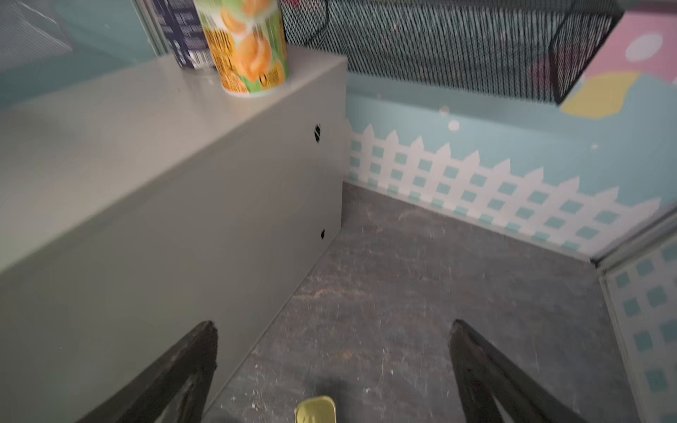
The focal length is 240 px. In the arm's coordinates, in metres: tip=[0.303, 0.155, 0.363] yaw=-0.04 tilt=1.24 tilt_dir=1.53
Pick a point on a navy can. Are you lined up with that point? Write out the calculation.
Navy can: pixel (187, 47)
Where the gripper would land if lowered vertically: (330, 419)
Error right in the picture: about -0.156 m
Error up in the picture: about 0.264 m
Picture right, in the arm's axes = (cos(yaw), sin(yaw)) = (cos(-0.04), sin(-0.04)) = (0.999, -0.040)
Picture up, in the arm's axes = (-sin(yaw), cos(yaw)) = (0.040, 0.999)
Move = error right * picture right + error up * picture up = -0.156 * (0.999, -0.040) + 0.264 * (0.040, 0.999) = (-0.145, 0.270) m
New position = tip + move = (0.303, 0.155) + (-0.145, 0.270) = (0.158, 0.425) m
Length of the move = sqrt((-0.145)^2 + 0.270^2) = 0.306 m
Lined up (within 0.02 m)? 0.306 >= 0.02, so no
